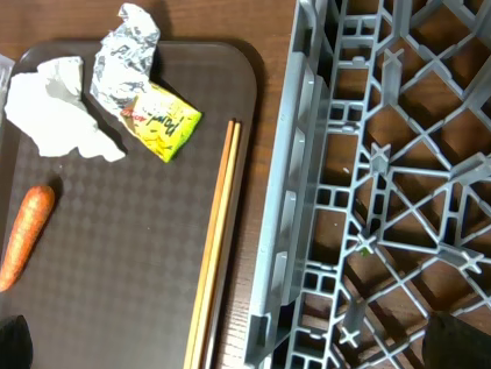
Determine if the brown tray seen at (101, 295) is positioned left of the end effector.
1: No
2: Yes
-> 2
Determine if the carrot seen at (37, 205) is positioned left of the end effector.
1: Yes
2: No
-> 1
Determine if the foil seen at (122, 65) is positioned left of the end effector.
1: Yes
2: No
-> 1
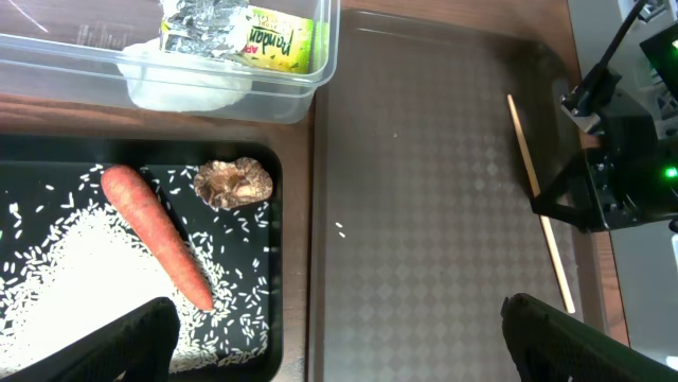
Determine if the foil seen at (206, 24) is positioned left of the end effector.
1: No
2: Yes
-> 2
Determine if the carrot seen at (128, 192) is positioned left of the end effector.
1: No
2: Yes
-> 2
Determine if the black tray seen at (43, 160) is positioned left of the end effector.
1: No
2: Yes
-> 2
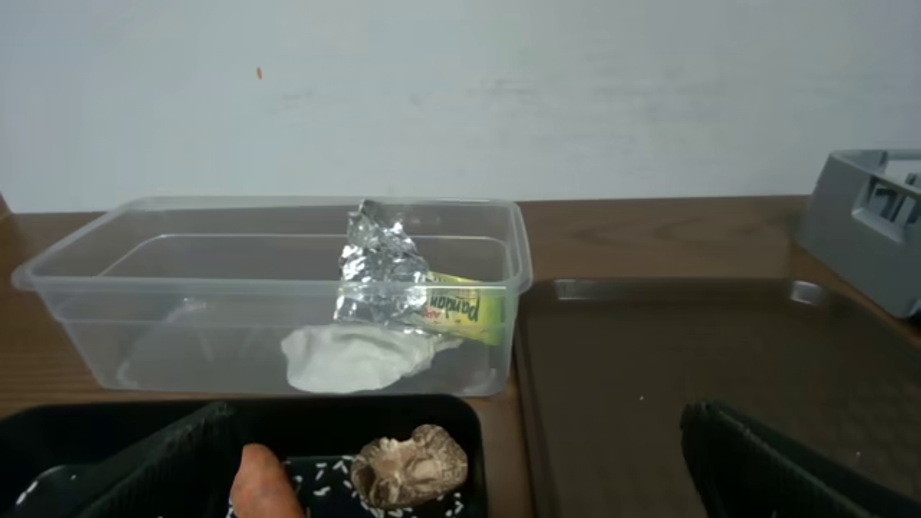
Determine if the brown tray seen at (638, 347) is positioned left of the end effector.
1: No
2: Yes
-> 1
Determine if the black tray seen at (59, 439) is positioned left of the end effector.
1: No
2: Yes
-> 2
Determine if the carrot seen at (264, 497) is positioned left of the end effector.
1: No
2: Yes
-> 2
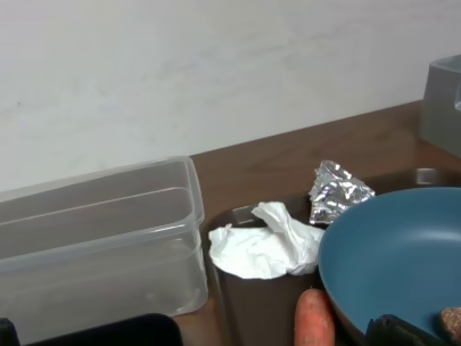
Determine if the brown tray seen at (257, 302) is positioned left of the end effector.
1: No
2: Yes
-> 1
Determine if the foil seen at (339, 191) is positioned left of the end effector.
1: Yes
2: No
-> 2
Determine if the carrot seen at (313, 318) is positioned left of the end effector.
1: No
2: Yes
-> 1
